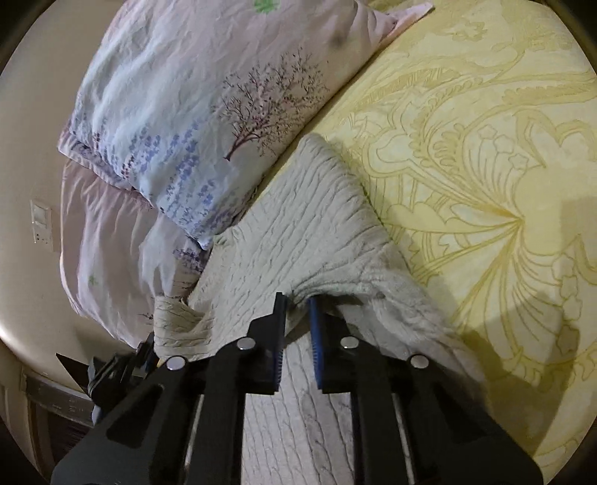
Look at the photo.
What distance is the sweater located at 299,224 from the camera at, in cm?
16.8
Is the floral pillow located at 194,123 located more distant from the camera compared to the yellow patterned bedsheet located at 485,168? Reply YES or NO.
YES
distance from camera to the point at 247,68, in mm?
173
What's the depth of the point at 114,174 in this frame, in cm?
26.8
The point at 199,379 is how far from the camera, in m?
0.065
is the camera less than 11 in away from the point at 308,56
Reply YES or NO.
YES
